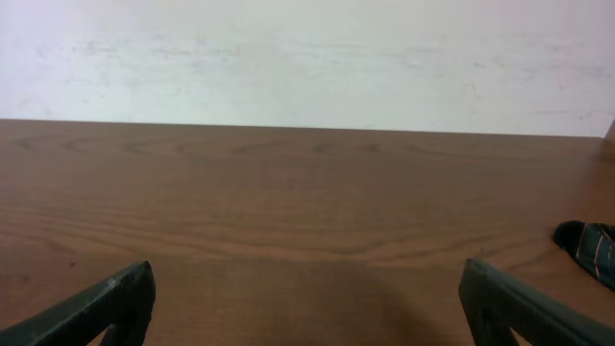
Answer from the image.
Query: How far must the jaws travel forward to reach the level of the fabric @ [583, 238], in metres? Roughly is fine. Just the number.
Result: 0.19
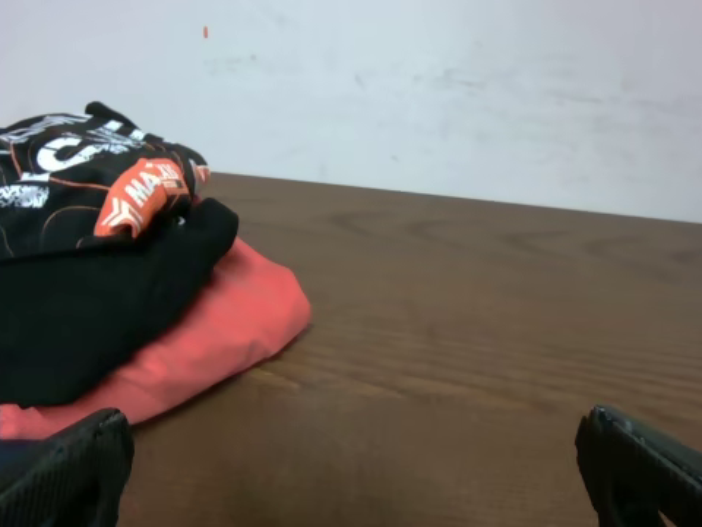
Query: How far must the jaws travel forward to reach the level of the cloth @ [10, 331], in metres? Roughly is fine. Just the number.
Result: 0.10
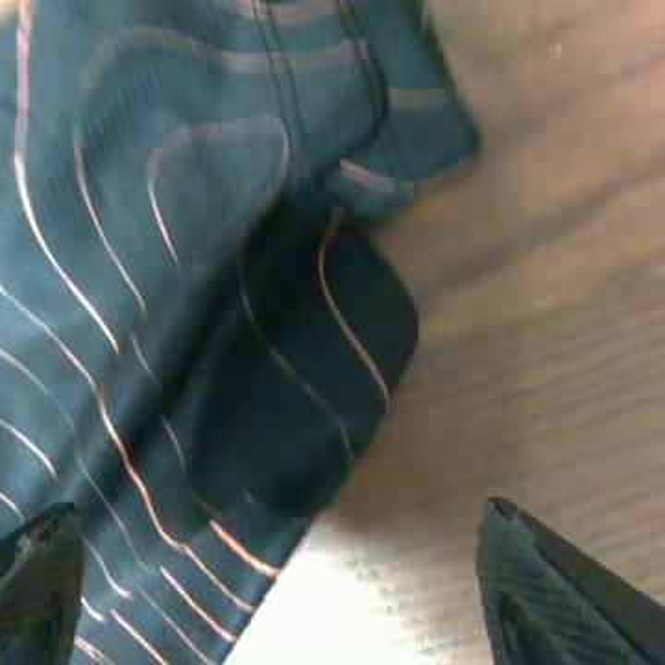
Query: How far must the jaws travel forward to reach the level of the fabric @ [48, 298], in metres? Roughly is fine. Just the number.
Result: 0.07
